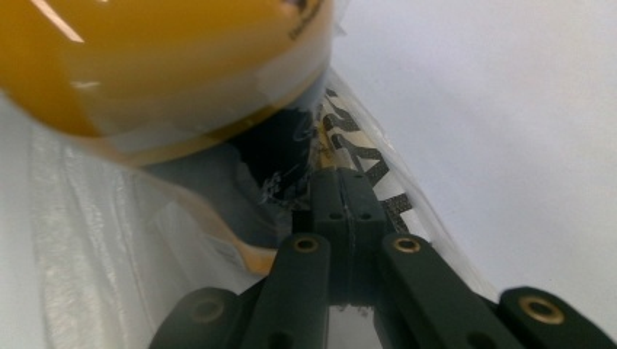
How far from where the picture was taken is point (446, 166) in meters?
0.170

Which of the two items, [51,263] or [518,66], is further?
[518,66]

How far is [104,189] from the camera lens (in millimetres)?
182

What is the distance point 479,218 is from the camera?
0.512 ft

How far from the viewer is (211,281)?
5.79 inches

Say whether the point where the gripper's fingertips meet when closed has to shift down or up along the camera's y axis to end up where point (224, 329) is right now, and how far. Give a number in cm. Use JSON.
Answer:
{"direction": "down", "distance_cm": 1.8}

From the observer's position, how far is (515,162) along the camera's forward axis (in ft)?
0.550

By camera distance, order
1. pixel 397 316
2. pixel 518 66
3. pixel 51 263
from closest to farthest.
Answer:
pixel 397 316 < pixel 51 263 < pixel 518 66

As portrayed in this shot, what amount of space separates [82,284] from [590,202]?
0.842ft

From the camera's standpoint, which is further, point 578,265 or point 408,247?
point 578,265

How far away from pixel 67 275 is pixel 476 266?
0.666ft

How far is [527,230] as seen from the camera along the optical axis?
0.497ft

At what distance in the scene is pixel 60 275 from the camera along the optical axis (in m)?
0.162

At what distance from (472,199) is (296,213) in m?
0.114

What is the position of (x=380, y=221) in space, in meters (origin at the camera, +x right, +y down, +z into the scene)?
(0.018, 0.012, 0.080)

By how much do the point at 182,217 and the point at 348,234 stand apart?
119mm

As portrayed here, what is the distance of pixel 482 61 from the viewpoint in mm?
201

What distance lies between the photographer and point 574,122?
175mm

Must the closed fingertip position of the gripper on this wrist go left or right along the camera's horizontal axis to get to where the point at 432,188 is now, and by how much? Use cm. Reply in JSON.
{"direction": "right", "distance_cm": 5.7}

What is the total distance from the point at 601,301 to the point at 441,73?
14.1 cm

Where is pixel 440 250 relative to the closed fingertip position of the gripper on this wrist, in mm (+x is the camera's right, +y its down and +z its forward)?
(53, 30, 36)

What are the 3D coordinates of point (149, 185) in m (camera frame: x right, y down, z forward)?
(-0.090, 0.006, 0.179)

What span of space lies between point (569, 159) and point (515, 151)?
26 millimetres

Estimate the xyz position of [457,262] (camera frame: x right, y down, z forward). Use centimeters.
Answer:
(7.0, 4.1, 14.7)

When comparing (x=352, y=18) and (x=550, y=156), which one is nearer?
(x=550, y=156)

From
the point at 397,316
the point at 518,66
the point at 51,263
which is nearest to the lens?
the point at 397,316

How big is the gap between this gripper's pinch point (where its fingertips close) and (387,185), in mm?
60
